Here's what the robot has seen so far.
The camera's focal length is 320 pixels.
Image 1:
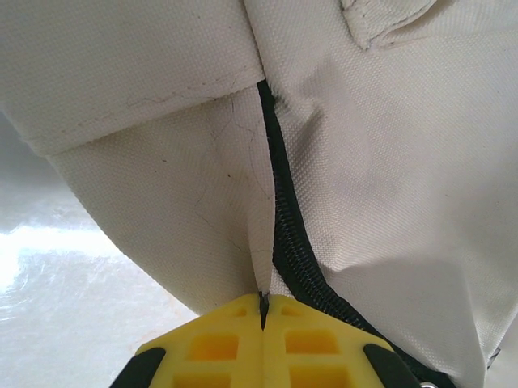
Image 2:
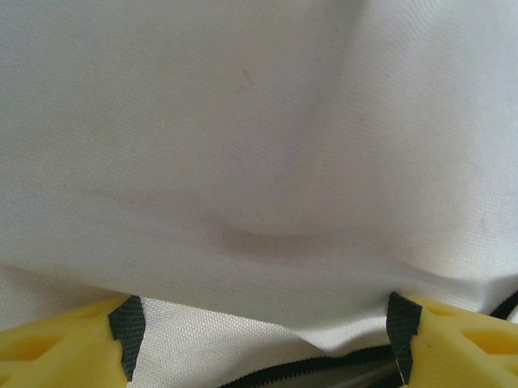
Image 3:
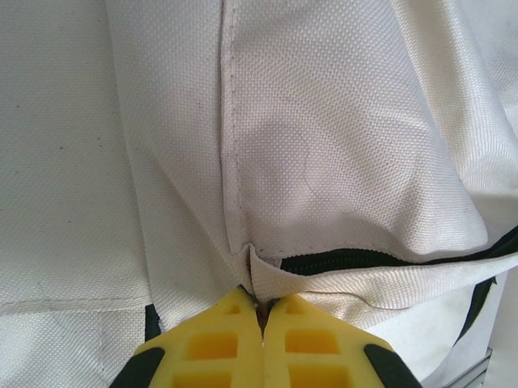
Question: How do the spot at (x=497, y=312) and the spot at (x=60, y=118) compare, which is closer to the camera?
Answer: the spot at (x=60, y=118)

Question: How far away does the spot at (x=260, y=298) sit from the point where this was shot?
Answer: 9 centimeters

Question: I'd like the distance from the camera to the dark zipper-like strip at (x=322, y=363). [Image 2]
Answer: 10 centimeters

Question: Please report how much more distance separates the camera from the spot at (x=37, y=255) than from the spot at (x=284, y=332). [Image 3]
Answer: 2 centimeters

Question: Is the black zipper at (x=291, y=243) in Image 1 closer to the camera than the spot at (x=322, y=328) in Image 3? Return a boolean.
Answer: false

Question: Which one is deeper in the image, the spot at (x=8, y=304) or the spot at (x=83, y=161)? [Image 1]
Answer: the spot at (x=8, y=304)

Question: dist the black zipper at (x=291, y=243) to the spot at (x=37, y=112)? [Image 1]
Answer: 8 centimeters

